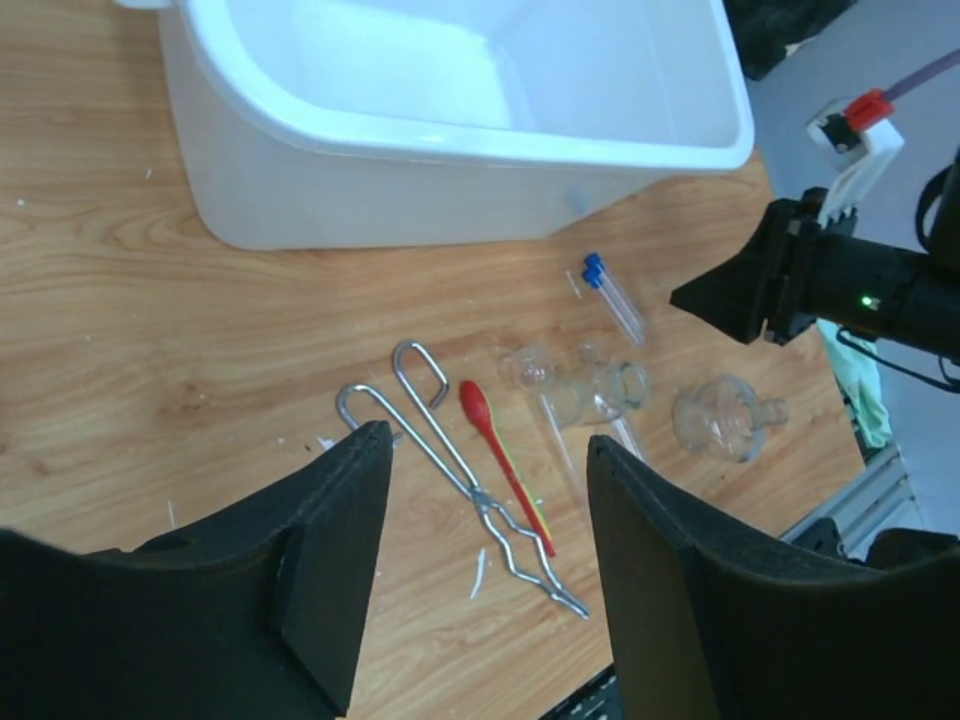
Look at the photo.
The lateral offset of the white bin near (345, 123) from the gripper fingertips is 5.4 cm left.
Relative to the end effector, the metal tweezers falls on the left.
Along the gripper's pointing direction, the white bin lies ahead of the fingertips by 12.1 cm.
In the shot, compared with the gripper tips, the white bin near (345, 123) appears higher.
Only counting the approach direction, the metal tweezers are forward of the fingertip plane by 11.9 cm.
